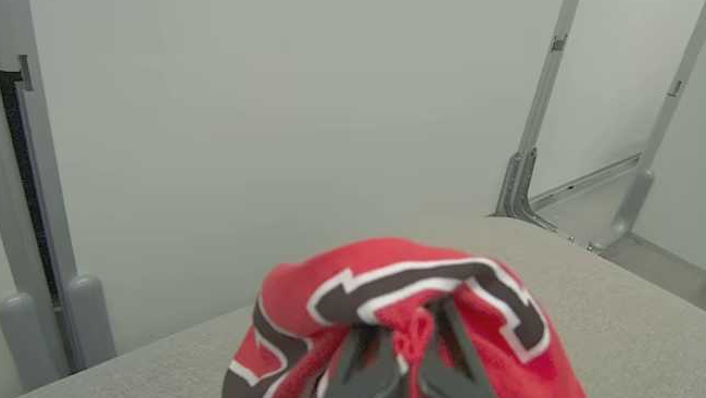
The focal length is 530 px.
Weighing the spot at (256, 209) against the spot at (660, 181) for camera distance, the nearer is the spot at (256, 209).
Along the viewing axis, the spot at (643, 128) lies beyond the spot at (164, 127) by 107.4cm.
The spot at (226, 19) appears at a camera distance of 67.9cm.
